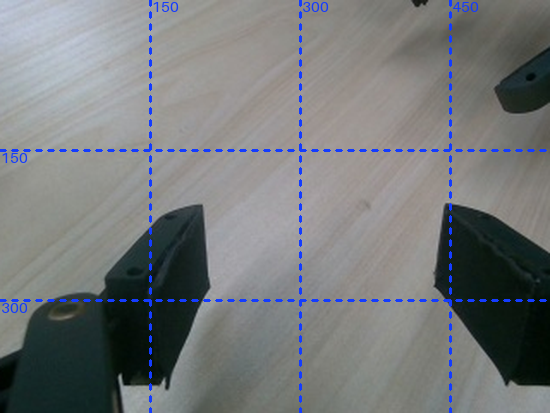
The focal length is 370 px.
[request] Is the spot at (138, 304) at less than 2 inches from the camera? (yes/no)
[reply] No
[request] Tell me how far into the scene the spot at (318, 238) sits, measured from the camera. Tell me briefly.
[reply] Its depth is about 5.8 inches.
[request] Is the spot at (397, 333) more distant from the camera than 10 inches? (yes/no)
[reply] No
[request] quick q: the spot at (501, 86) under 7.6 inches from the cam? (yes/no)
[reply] Yes
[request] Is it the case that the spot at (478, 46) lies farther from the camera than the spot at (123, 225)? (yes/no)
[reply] Yes
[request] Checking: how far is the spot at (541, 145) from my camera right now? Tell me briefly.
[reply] 7.2 inches.
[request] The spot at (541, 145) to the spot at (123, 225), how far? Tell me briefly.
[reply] roughly 7.9 inches
